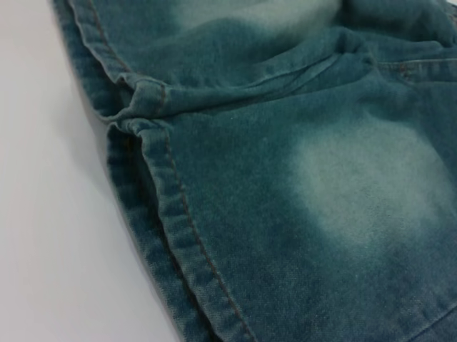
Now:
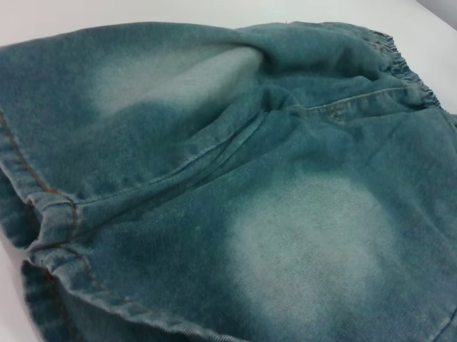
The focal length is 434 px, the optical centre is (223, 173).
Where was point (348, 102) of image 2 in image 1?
[420, 64]
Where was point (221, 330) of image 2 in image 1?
[278, 228]
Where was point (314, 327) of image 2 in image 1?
[367, 249]
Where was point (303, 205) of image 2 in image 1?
[367, 145]
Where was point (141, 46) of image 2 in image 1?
out of view
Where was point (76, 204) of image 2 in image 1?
[164, 86]
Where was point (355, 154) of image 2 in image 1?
[422, 112]
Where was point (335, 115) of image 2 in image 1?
[405, 75]
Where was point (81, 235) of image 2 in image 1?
[163, 115]
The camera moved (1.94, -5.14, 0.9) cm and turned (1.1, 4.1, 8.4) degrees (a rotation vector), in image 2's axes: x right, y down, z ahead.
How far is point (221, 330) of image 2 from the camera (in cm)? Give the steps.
Same point in image 1: (278, 228)
Lens distortion: small
Without the rotation = (278, 228) rotated by (-1.1, -4.1, -8.4) degrees = (255, 230)
Shift in y = 230 − 330 = -100 px
Pixels from centre = 230 − 173 = 57 px
Depth = (focal length × move down − pixels from centre × move ahead) ÷ shift = (434 × (-5.14) − 57 × 0.9) ÷ (-100) = (-2230.76 − 51.3) ÷ (-100) = -2282.06 ÷ (-100) = 22.8 cm
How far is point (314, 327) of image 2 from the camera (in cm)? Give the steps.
Same point in image 1: (367, 249)
Lens distortion: small
Without the rotation = (367, 249) rotated by (-1.1, -4.1, -8.4) degrees = (344, 237)
Shift in y = 237 − 327 = -90 px
Pixels from centre = 237 − 173 = 64 px
Depth = (focal length × move down − pixels from centre × move ahead) ÷ shift = (434 × (-5.14) − 64 × 0.9) ÷ (-90) = (-2230.76 − 57.6) ÷ (-90) = -2288.36 ÷ (-90) = 25.4 cm
